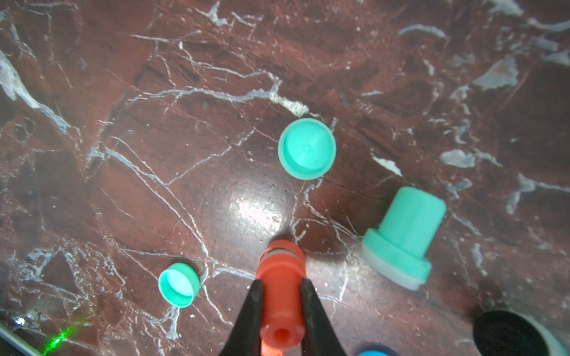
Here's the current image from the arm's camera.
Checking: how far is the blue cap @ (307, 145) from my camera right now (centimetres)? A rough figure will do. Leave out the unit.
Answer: 10
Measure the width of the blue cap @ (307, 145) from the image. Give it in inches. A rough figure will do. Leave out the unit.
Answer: 1
